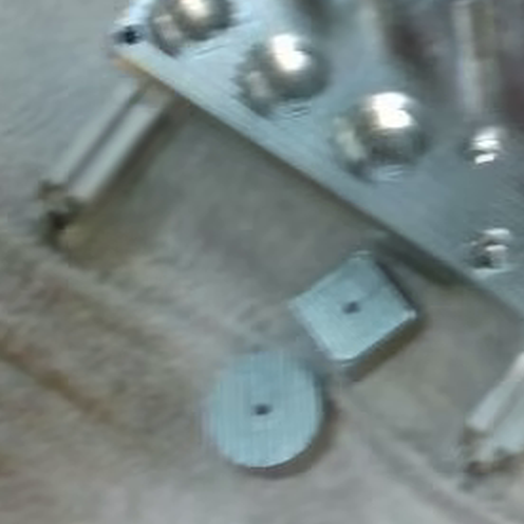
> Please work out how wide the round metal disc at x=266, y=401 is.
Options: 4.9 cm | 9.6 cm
4.9 cm
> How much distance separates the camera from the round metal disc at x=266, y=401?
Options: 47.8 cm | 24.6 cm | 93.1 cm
47.8 cm
